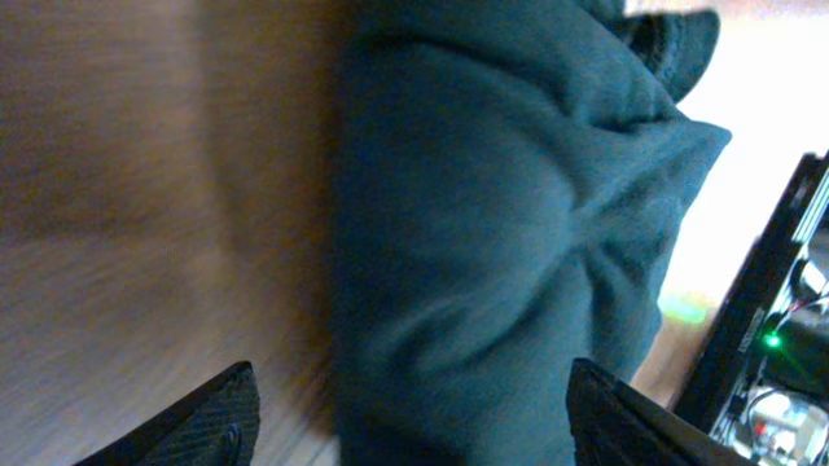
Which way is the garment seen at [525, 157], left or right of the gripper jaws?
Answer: right
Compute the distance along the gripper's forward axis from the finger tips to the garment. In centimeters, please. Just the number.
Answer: 3.9
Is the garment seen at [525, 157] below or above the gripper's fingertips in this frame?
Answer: above
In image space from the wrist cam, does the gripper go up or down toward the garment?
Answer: up
